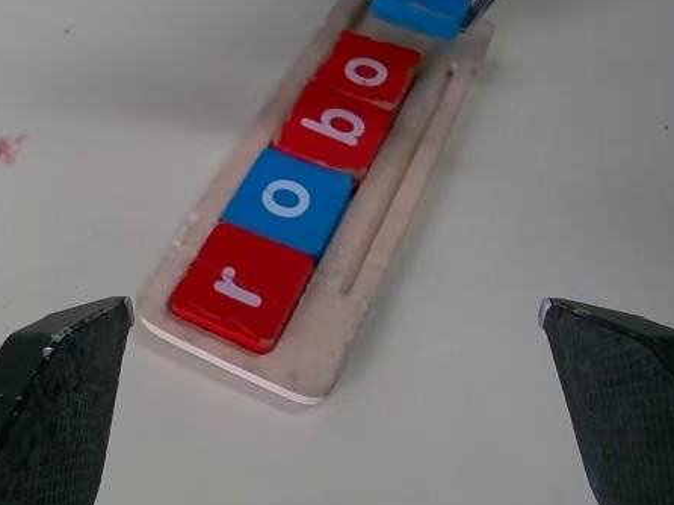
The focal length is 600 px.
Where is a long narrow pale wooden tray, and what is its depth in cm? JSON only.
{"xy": [299, 371], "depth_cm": 16.1}
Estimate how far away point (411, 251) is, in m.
0.189
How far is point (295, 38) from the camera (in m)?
0.231
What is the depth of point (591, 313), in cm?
8.8
